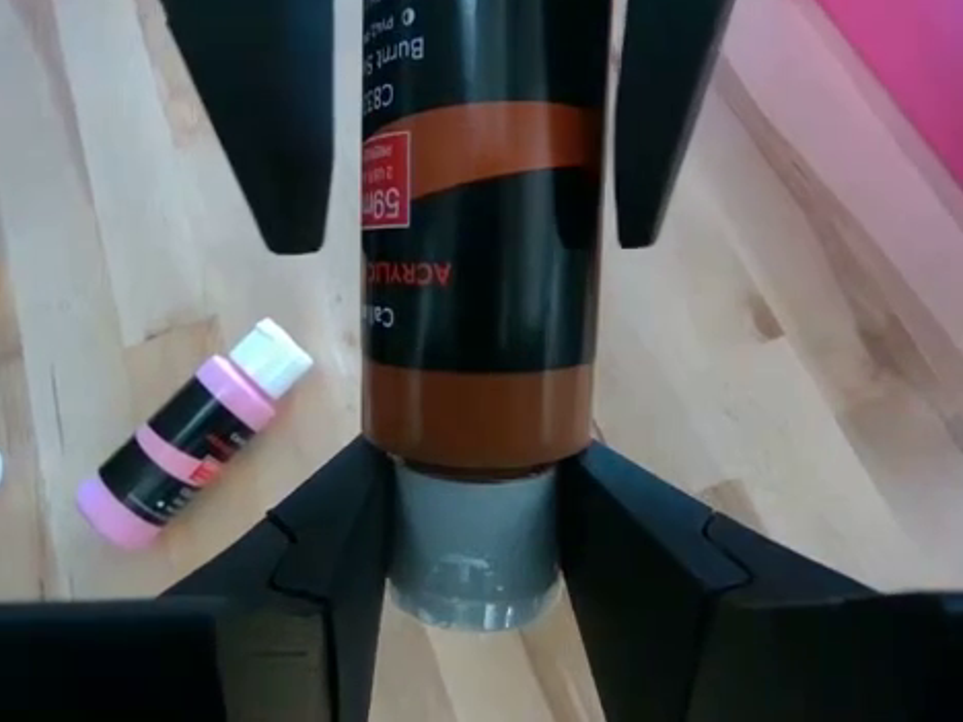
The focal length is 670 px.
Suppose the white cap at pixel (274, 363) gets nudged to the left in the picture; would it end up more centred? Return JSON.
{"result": "no"}
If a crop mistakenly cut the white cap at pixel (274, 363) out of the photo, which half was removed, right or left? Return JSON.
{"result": "left"}
